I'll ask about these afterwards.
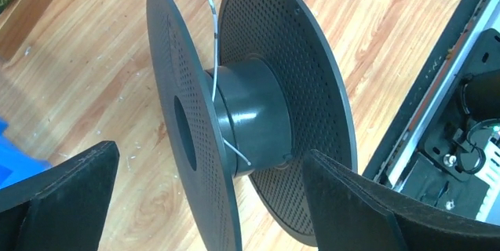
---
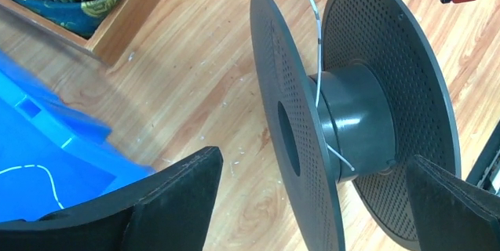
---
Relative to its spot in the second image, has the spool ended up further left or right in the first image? Left
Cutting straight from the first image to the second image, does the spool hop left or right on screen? Right
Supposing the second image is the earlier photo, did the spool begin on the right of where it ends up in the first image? Yes
